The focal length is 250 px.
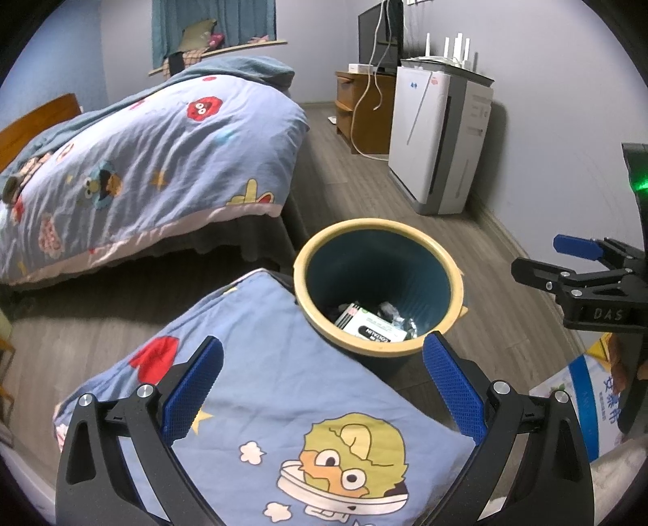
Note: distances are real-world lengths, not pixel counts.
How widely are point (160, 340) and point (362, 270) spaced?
15.29 inches

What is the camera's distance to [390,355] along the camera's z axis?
0.276 meters

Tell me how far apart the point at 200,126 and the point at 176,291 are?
49.3 cm

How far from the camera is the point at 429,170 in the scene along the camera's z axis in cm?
79.2

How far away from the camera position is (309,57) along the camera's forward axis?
2034 mm

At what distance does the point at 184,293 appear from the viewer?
65.3cm

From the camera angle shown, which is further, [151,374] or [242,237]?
[242,237]

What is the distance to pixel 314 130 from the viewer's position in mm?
1746

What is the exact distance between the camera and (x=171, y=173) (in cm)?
39.8

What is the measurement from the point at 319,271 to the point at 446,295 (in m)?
0.215

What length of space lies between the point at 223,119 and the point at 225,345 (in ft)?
1.227

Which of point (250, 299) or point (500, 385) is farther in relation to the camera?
point (250, 299)

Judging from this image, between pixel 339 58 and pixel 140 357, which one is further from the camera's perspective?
pixel 339 58

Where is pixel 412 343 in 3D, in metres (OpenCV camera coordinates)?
(0.107, 0.092, 0.279)

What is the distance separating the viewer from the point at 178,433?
0.196 ft

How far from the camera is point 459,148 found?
716mm

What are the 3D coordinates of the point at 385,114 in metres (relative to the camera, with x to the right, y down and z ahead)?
(0.337, -0.838, 1.150)

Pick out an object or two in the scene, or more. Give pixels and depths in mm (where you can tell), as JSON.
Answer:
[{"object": "packet", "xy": [587, 405]}, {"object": "cartoon-print quilt", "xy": [259, 397], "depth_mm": 263}]
